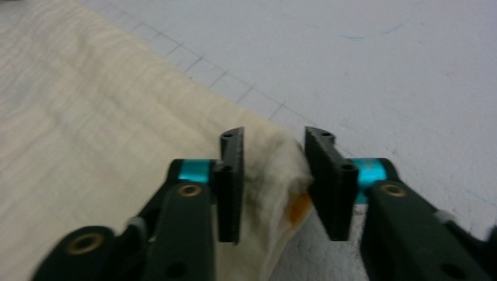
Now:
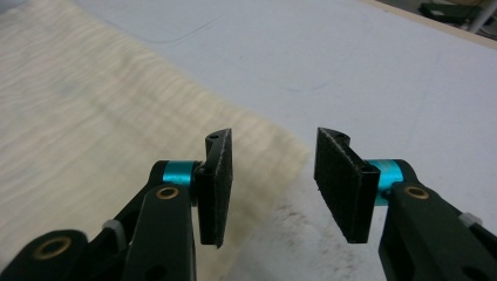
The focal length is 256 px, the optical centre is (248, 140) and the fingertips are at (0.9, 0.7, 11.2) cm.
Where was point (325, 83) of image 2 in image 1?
[399, 25]
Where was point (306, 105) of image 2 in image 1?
[372, 58]
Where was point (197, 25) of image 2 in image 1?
out of view
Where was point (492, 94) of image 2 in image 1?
out of view
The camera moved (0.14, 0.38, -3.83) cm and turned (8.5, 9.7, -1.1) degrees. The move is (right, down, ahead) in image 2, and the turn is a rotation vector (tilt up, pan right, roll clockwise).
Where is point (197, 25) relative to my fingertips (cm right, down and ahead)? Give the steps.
Match in image 1: out of view, so can't triangulate
Depth by eye ≈ 25.2 cm
Right of the camera = (x - centre x) · depth / focal length = (197 - 248) · 25.2 / 256 = -5.0 cm
Down from the camera = (y - centre y) · depth / focal length = (25 - 140) · 25.2 / 256 = -11.3 cm
From the fingertips = (right, down, depth) - fingertips = (-5.0, -11.3, 25.2) - (0.9, 0.7, 11.2) = (-5.9, -12.0, 14.0) cm
Between the fingers? no
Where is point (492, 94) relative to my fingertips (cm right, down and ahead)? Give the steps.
Match in image 1: out of view, so can't triangulate
Depth by eye ≈ 21.8 cm
Right of the camera ≈ 21.0 cm
Down from the camera ≈ -3.9 cm
From the fingertips = (right, down, depth) - fingertips = (21.0, -3.9, 21.8) - (0.9, 0.7, 11.2) = (20.1, -4.6, 10.6) cm
Between the fingers? no
